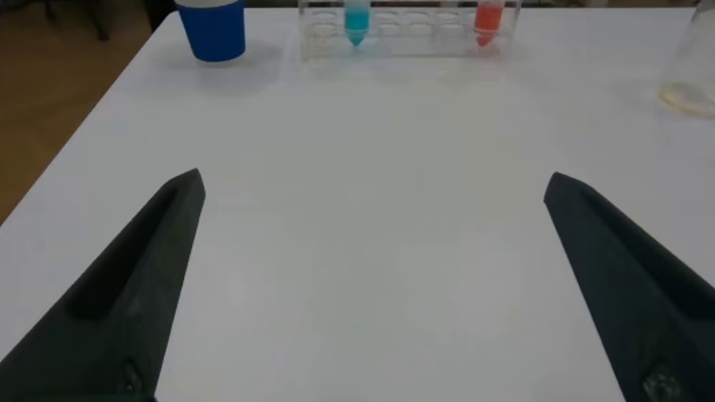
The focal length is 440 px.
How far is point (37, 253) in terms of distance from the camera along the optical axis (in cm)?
28.5

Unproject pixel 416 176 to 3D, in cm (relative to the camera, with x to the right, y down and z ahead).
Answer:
(4.7, -1.9, 35.3)

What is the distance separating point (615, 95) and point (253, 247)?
0.40 meters

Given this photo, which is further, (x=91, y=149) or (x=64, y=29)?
(x=64, y=29)

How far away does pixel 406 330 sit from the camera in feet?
0.83

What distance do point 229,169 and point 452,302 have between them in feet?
0.67

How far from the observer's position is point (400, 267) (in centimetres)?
28.7

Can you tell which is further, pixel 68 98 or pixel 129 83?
pixel 68 98

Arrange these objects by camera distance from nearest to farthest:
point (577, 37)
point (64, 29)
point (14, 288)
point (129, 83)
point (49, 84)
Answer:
point (14, 288) → point (129, 83) → point (577, 37) → point (49, 84) → point (64, 29)

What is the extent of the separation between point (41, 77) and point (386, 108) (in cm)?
216.2

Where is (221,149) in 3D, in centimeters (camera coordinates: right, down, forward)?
(-11.7, -4.4, 37.3)

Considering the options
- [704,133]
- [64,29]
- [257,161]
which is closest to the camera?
[257,161]

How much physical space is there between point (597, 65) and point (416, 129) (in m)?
0.26

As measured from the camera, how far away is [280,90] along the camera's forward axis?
45.0 centimetres

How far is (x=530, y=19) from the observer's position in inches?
23.67

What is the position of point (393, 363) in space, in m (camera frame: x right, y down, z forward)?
(0.019, 0.089, 0.239)

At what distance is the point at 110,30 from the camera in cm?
233.3

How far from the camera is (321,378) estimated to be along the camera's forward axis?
0.23 metres

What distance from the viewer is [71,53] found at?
2.13 meters

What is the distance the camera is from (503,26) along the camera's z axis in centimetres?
54.0

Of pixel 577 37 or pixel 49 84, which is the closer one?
pixel 577 37

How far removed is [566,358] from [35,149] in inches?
73.14

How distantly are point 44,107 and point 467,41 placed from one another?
1895mm
